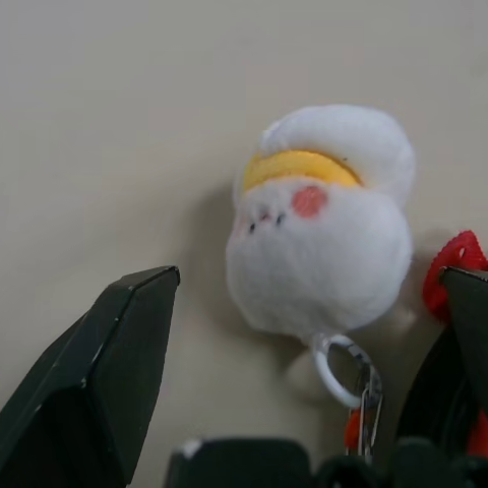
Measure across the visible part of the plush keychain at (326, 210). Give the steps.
Physical span: about 6.5 cm
Edge pixels: (281, 332), (366, 108)
Apparent span = sqrt((366 - 281)^2 + (332 - 108)^2) = 240 px
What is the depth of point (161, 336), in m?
0.093
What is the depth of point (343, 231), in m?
0.095
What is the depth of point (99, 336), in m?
0.065
